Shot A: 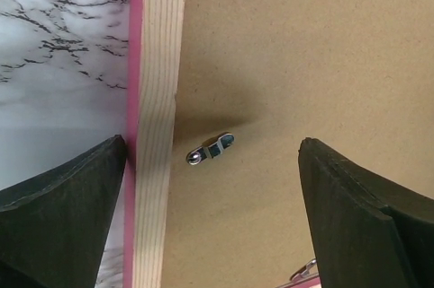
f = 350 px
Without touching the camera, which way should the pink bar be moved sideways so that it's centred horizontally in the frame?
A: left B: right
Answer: B
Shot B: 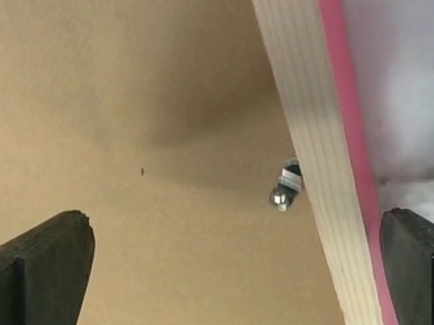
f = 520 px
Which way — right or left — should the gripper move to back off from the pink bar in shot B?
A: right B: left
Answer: B
